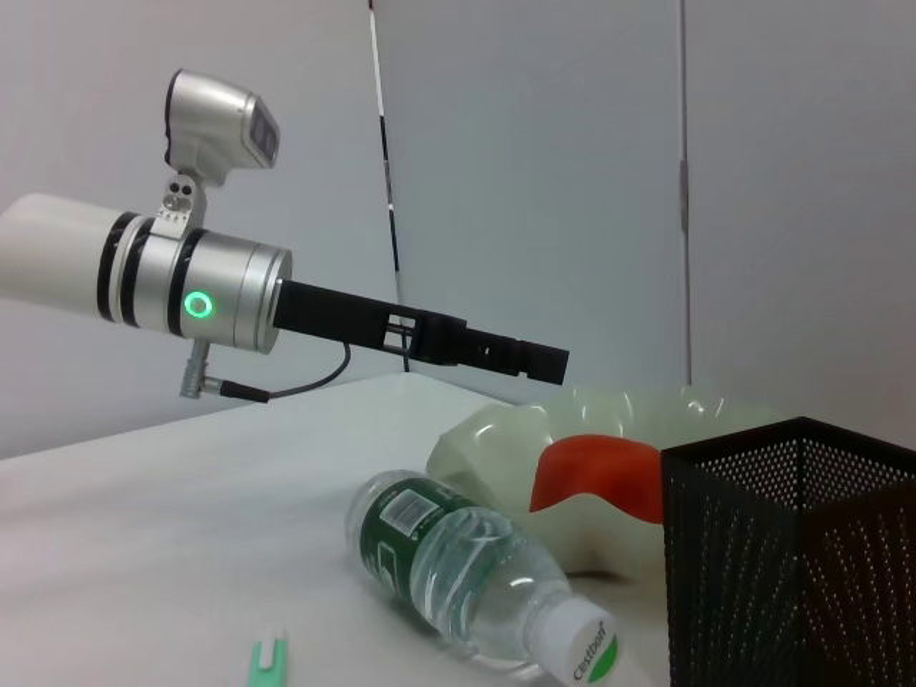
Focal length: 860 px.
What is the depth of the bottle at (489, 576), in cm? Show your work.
Physical span ≈ 6.2 cm
Edge pixels: (441, 636), (526, 532)
Apparent span = √((526 - 441)² + (636 - 532)²) = 134 px
Distance from the camera = focal length · physical span / apparent span = 860 · 6.2 / 134 = 39.8 cm
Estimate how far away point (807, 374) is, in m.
0.538
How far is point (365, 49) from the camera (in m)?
0.863
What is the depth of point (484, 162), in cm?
76.5
